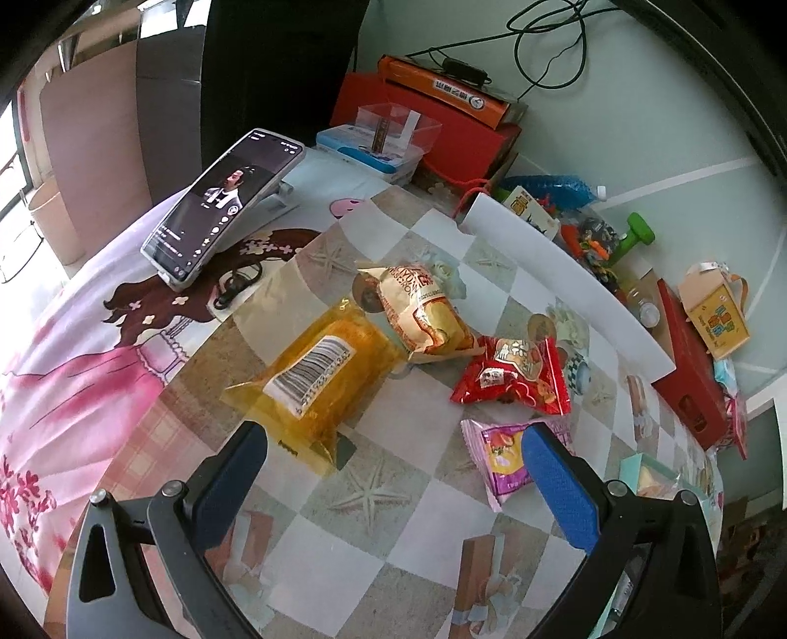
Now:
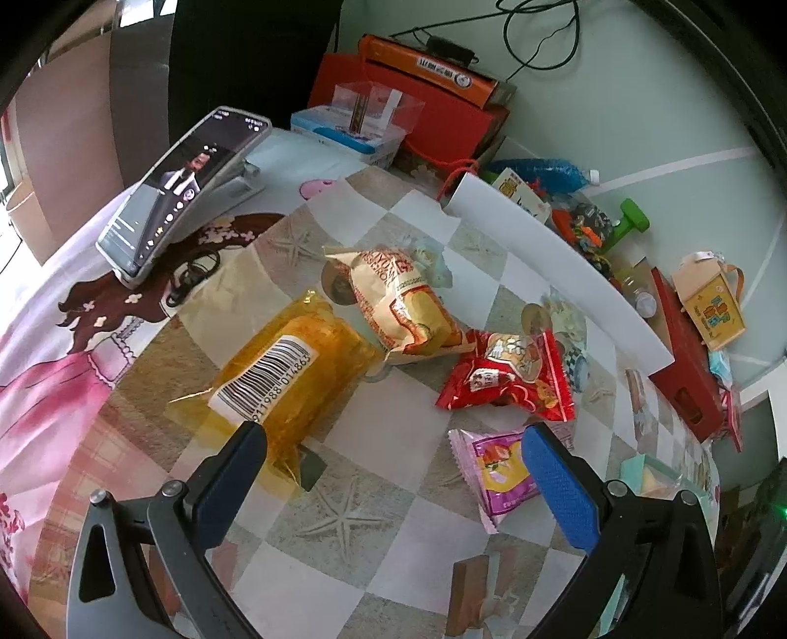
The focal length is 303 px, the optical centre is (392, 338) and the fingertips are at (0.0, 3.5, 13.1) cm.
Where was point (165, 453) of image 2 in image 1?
[213, 435]
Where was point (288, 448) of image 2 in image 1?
[328, 430]
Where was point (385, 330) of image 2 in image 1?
[408, 334]
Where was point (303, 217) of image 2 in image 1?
[335, 234]
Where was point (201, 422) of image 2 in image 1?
[250, 407]
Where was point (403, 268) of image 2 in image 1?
[424, 282]
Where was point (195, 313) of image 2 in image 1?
[246, 315]
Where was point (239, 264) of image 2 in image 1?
[283, 274]
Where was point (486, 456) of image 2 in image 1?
[492, 443]
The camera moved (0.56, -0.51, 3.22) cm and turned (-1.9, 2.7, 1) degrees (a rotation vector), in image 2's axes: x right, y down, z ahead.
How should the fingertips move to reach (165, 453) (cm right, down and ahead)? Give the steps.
Match in image 1: (213, 435)
Lens distortion: too large to triangulate
Depth by eye ≈ 11.6 cm
Right of the camera ≈ -11.8 cm
Down from the camera ≈ 6.0 cm
From the fingertips = (right, down, depth) − fingertips = (-11.8, 6.0, 11.6) − (0.0, 3.5, 13.1) = (-11.8, 2.5, -1.5) cm
Between the fingers? no
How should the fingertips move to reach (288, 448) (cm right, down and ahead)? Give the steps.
Match in image 1: (328, 430)
Lens distortion: too large to triangulate
Depth by eye ≈ 12.6 cm
Right of the camera ≈ -4.7 cm
Down from the camera ≈ 5.0 cm
From the fingertips = (right, down, depth) − fingertips = (-4.7, 5.0, 12.6) − (0.0, 3.5, 13.1) = (-4.7, 1.5, -0.5) cm
Between the fingers? maybe
